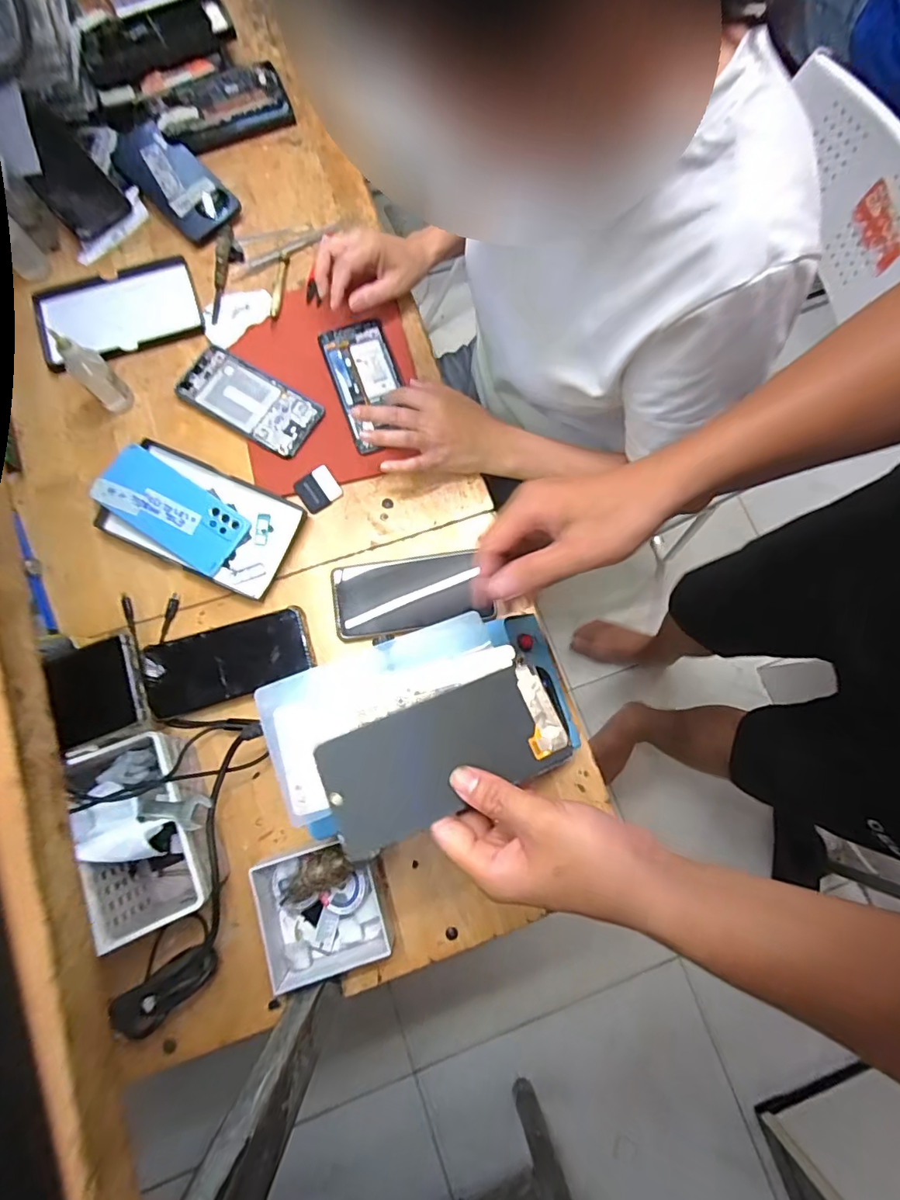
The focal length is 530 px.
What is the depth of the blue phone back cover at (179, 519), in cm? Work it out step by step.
Edge pixels: (107, 467), (233, 554)
Real span parallel to the image plane ≈ 16.3 cm
Span in the image = √((233 - 107)² + (554 - 467)²) = 153 px
Depth = focal length · real span / span in the image = 530 · 16.3 / 153 = 56.5 cm
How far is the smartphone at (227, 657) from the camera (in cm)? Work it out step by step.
Edge pixels: (145, 689), (310, 642)
Real span parallel to the image plane ≈ 17.2 cm
Span in the image = √((310 - 145)² + (689 - 642)²) = 172 px
Depth = focal length · real span / span in the image = 530 · 17.2 / 172 = 53.0 cm
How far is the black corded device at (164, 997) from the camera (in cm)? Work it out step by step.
Edge pixels: (112, 1029), (218, 955)
Real span parallel to the image plane ≈ 11.4 cm
Span in the image = √((218 - 112)² + (1029 - 955)²) = 129 px
Depth = focal length · real span / span in the image = 530 · 11.4 / 129 = 46.8 cm
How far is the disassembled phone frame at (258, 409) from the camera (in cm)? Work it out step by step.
Edge pixels: (190, 367), (309, 437)
Real span parallel to the image plane ≈ 15.5 cm
Span in the image = √((309 - 190)² + (437 - 367)²) = 138 px
Depth = focal length · real span / span in the image = 530 · 15.5 / 138 = 59.5 cm
